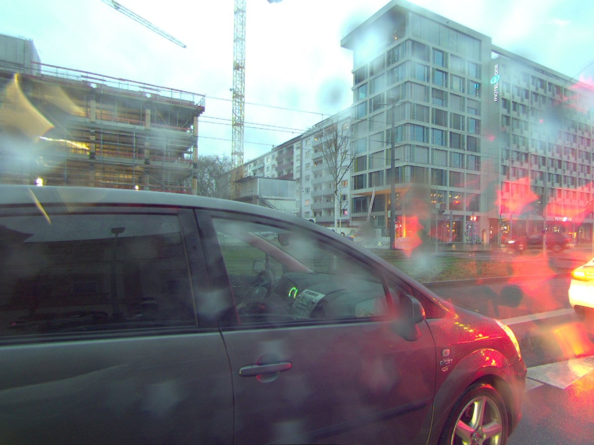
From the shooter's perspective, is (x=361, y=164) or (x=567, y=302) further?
(x=361, y=164)

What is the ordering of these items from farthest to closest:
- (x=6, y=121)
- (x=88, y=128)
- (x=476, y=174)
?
(x=476, y=174)
(x=88, y=128)
(x=6, y=121)

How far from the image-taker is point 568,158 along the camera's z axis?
7332cm

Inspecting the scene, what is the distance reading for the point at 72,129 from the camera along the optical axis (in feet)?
137

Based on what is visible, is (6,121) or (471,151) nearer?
(6,121)

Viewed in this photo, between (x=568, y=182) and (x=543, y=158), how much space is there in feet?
34.2

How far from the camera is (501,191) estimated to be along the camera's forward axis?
62576 mm

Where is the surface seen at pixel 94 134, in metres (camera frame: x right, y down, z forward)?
(-24.17, -10.06, 44.50)

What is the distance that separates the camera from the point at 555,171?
235ft

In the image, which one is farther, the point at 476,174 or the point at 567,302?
the point at 476,174

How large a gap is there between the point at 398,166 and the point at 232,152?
29.4 m

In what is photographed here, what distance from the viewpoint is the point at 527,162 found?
2642 inches

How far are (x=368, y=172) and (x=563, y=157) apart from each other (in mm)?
42689

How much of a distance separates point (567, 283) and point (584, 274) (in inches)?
10.8

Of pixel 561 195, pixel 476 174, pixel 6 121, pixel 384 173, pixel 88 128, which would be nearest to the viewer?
pixel 6 121

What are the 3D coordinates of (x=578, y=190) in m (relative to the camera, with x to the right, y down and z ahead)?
(59.85, -6.44, 75.90)

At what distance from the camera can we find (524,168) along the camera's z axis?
66.0 m

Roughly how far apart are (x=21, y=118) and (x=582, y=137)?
317 feet

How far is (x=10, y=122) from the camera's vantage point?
120 feet

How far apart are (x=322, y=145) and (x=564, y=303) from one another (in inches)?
306

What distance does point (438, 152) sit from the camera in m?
58.4

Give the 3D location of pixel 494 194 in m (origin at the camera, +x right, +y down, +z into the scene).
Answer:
(34.21, -4.66, 62.17)

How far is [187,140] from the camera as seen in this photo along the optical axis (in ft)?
153
